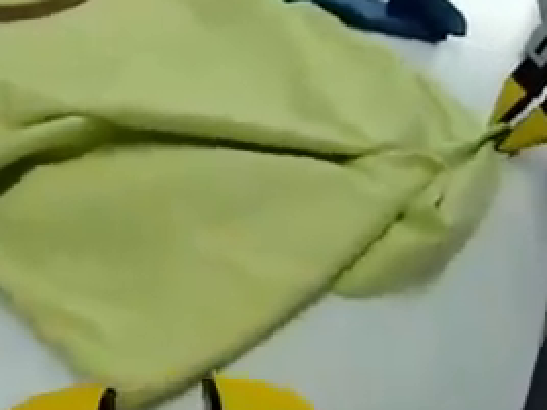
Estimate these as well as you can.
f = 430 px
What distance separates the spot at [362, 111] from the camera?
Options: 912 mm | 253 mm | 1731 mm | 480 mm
253 mm
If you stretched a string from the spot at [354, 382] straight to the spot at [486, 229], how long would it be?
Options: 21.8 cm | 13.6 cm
13.6 cm
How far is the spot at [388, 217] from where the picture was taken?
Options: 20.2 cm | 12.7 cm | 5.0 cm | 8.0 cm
20.2 cm
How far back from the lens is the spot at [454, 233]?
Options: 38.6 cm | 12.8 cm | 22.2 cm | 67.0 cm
22.2 cm
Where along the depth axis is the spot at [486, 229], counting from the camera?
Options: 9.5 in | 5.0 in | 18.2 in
9.5 in
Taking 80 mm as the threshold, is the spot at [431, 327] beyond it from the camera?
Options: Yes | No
Yes
